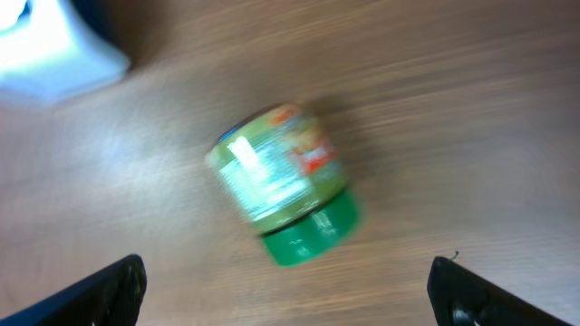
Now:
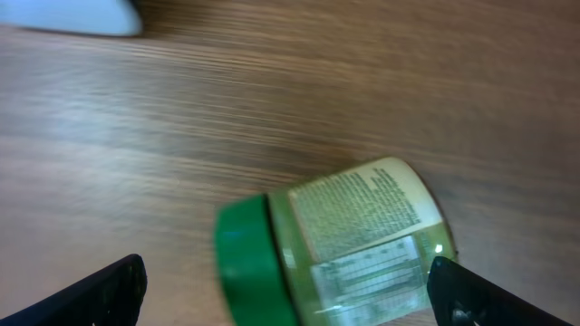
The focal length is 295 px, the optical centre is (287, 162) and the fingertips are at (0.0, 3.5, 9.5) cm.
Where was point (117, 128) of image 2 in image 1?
[143, 144]
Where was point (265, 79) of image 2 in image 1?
[223, 70]
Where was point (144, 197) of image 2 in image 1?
[179, 184]
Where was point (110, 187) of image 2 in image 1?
[154, 186]
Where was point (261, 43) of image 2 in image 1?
[212, 45]
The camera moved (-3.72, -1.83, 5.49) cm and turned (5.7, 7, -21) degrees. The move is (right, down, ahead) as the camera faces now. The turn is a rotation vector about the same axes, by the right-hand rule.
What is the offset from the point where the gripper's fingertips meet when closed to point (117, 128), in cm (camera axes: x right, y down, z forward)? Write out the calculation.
Same point in image 1: (143, 144)
Lens distortion: small
With the camera's turn undone = (143, 144) rotated by (-5.7, -7, 21) degrees = (110, 112)
Parallax in y = 112 − 128 = -16 px
Pixels from centre = 112 − 162 = -50 px
Depth = (focal length × move down − pixels from centre × move ahead) ÷ parallax = (295 × (-1.83) − (-50) × 5.49) ÷ (-16) = (-539.85 − (-274.5)) ÷ (-16) = -265.35 ÷ (-16) = 16.6 cm
Right of the camera = (x − centre x) × depth ÷ focal length = (117 − 287) × 16.6 ÷ 295 = -9.6 cm
Down from the camera = (y − centre y) × depth ÷ focal length = (128 − 162) × 16.6 ÷ 295 = -1.9 cm
From the fingertips = (right, down, depth) − fingertips = (-9.6, -1.9, 16.6) − (0.0, 3.5, 9.5) = (-9.6, -5.4, 7.1) cm
Between the fingers? no
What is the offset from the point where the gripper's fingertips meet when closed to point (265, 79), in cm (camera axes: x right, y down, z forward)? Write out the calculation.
Same point in image 1: (223, 70)
Lens distortion: small
With the camera's turn undone = (223, 70) rotated by (-5.7, -7, 21) degrees = (220, 76)
Parallax in x = 220 − 265 = -45 px
Pixels from centre = 220 − 287 = -67 px
Depth = (focal length × move right − pixels from centre × move ahead) ÷ parallax = (295 × (-3.72) − (-67) × 5.49) ÷ (-45) = (-1097.4 − (-367.83)) ÷ (-45) = -729.57 ÷ (-45) = 16.2 cm
Right of the camera = (x − centre x) × depth ÷ focal length = (265 − 287) × 16.2 ÷ 295 = -1.2 cm
Down from the camera = (y − centre y) × depth ÷ focal length = (79 − 162) × 16.2 ÷ 295 = -4.6 cm
From the fingertips = (right, down, depth) − fingertips = (-1.2, -4.6, 16.2) − (0.0, 3.5, 9.5) = (-1.2, -8.1, 6.7) cm
Between the fingers? no
